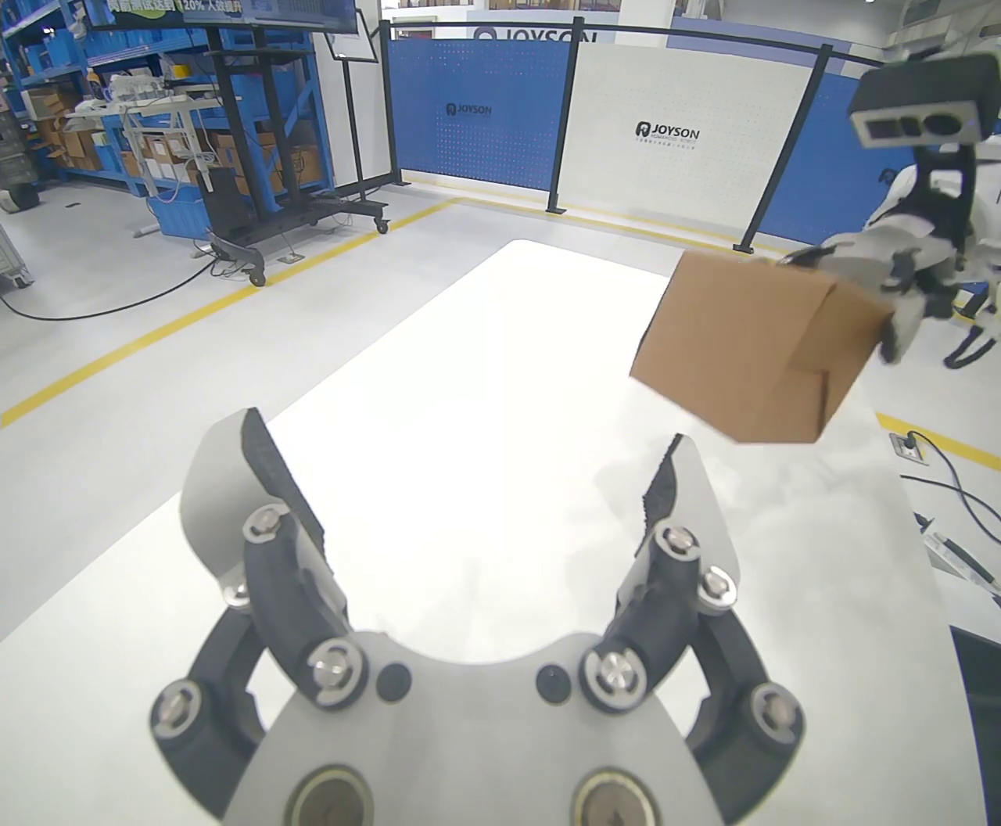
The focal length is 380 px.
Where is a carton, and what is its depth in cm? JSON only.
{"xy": [755, 353], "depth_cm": 17.8}
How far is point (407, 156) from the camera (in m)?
3.27
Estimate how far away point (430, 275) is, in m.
2.02
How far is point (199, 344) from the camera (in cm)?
148.0
